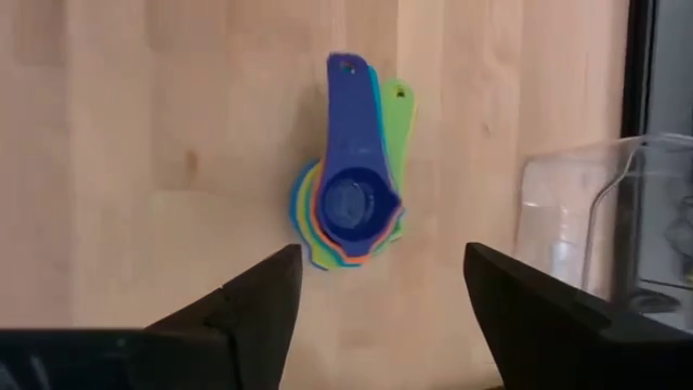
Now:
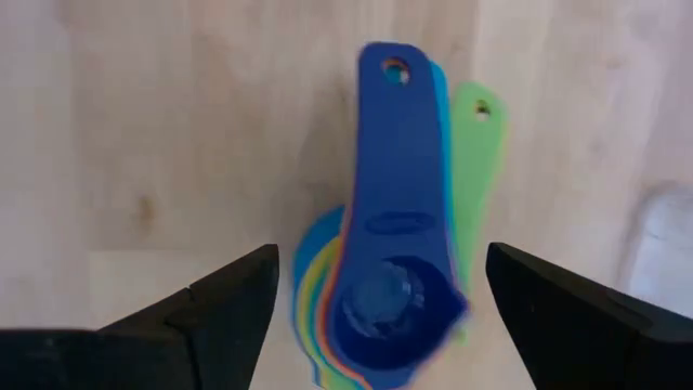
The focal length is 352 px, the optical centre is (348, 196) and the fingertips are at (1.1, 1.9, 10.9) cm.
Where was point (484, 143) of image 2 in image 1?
[402, 114]
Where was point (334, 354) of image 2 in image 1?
[321, 229]
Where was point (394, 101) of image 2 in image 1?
[348, 84]
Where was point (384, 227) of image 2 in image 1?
[347, 149]
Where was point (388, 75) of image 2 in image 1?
[343, 70]
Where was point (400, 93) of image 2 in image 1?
[351, 80]
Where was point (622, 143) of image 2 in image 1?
[502, 126]
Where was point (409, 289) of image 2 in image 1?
[365, 196]
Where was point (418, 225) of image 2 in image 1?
[367, 149]
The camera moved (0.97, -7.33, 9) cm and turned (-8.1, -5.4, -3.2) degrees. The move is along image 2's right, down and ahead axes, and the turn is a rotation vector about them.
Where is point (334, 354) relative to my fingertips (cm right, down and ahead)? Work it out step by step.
Match in image 1: (321, 229)
Lens distortion: small
With the camera's turn undone = (321, 229) rotated by (8.1, 5.4, 3.2) degrees = (354, 178)
Disparity in y = 178 - 354 = -176 px
Pixels from centre = 178 - 196 = -18 px
Depth = (focal length × move down - pixels from centre × move ahead) / disparity = (352 × (-7.33) - (-18) × 9) / (-176) = (-2580.16 - (-162)) / (-176) = -2418.16 / (-176) = 13.7 cm
Right of the camera = (x - centre x) × depth / focal length = (334 - 348) × 13.7 / 352 = -0.5 cm
Down from the camera = (y - centre y) × depth / focal length = (354 - 196) × 13.7 / 352 = 6.1 cm
Offset = (right, down, depth) - fingertips = (-0.5, 6.1, 13.7) - (1.1, 1.9, 10.9) = (-1.6, 4.2, 2.8) cm
Between the fingers? no
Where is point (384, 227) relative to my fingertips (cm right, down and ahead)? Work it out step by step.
Match in image 1: (347, 149)
Lens distortion: small
With the camera's turn undone = (347, 149) rotated by (8.1, 5.4, 3.2) degrees = (385, 98)
Disparity in y = 98 - 227 = -129 px
Pixels from centre = 98 - 196 = -98 px
Depth = (focal length × move down - pixels from centre × move ahead) / disparity = (352 × (-7.33) - (-98) × 9) / (-129) = (-2580.16 - (-882)) / (-129) = -1698.16 / (-129) = 13.2 cm
Right of the camera = (x - centre x) × depth / focal length = (384 - 348) × 13.2 / 352 = 1.3 cm
Down from the camera = (y - centre y) × depth / focal length = (227 - 196) × 13.2 / 352 = 1.2 cm
Offset = (right, down, depth) - fingertips = (1.3, 1.2, 13.2) - (1.1, 1.9, 10.9) = (0.2, -0.7, 2.3) cm
Between the fingers? no
